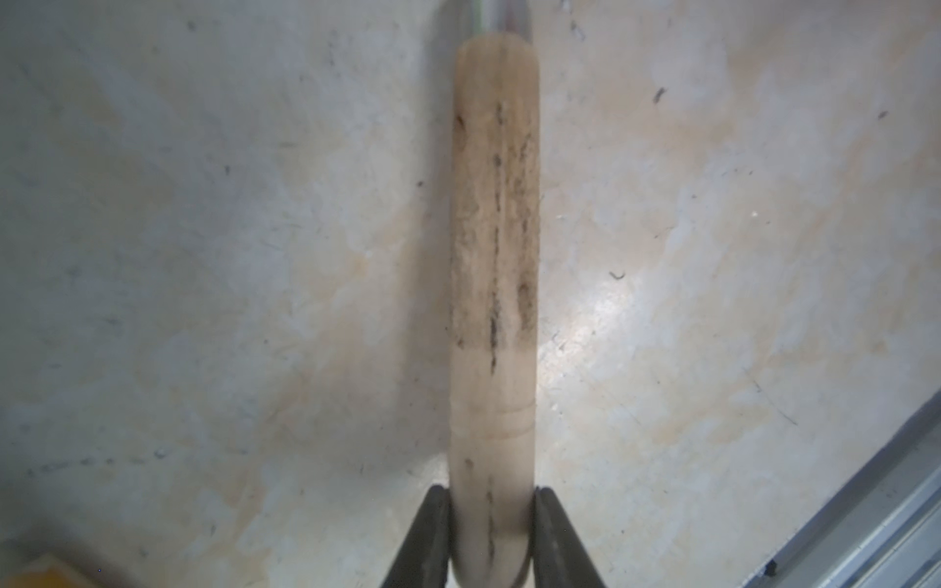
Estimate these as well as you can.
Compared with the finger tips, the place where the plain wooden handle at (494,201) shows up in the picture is higher.
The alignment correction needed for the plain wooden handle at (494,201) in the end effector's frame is 0.3 centimeters right and 7.5 centimeters up.
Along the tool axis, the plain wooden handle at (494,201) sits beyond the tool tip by 1.6 centimeters.
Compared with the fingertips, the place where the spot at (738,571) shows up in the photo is lower.
